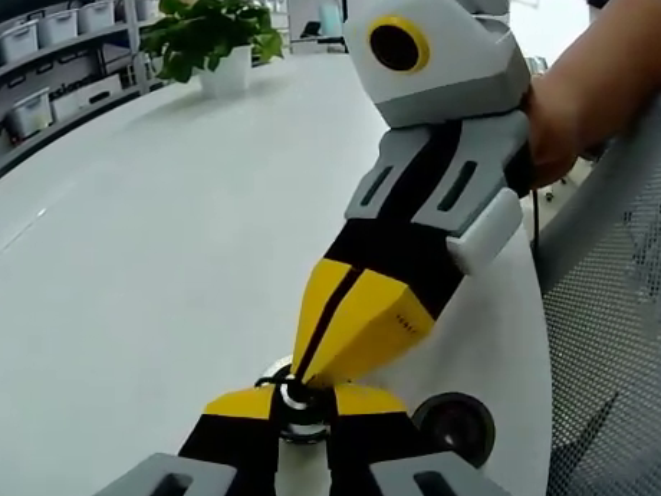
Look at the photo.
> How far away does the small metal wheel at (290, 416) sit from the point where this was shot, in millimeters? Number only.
115
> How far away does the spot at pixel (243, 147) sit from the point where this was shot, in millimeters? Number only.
381
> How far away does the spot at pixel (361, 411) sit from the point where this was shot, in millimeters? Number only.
85
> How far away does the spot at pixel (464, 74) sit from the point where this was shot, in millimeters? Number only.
96
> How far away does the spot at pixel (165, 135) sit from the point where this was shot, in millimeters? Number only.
459
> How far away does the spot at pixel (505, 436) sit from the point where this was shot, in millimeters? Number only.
113
